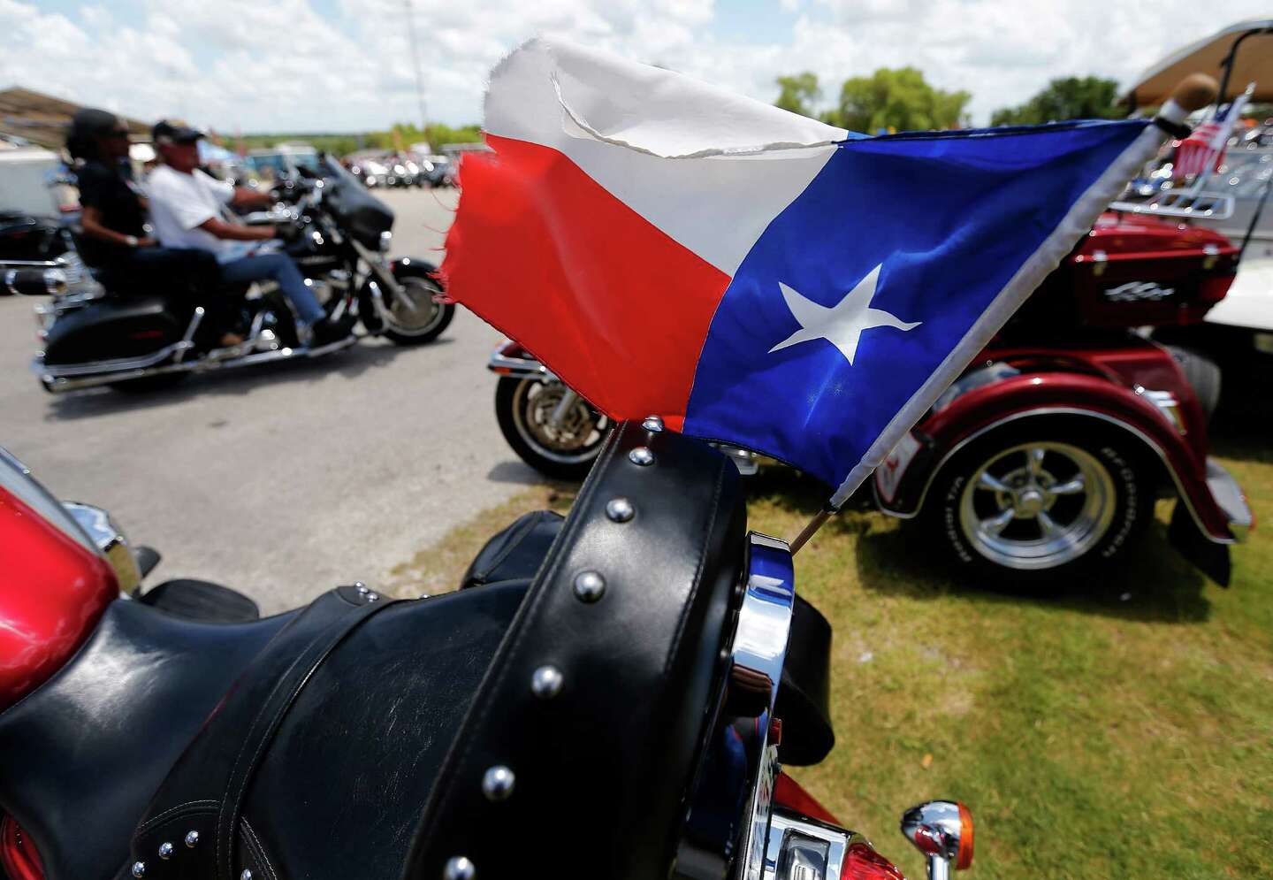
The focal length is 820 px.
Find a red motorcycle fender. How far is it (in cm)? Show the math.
Position in the image: (1047, 402)
Edge pixels: (904, 440), (1204, 456)
Apparent size = sqrt((1204 - 904)^2 + (456 - 440)^2) = 300 px
Actual size ≈ 67.5 cm
Depth = focal length * actual size / apparent size = 820 * 67.5 / 300 = 184.5 cm
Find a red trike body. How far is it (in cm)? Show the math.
Position in the image: (1093, 367)
Edge pixels: (877, 494), (1231, 283)
Apparent size = sqrt((1231 - 877)^2 + (494 - 283)^2) = 412 px
Actual size ≈ 98.2 cm
Depth = focal length * actual size / apparent size = 820 * 98.2 / 412 = 195.4 cm
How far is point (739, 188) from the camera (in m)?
1.059
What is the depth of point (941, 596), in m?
2.004
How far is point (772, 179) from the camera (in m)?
1.041
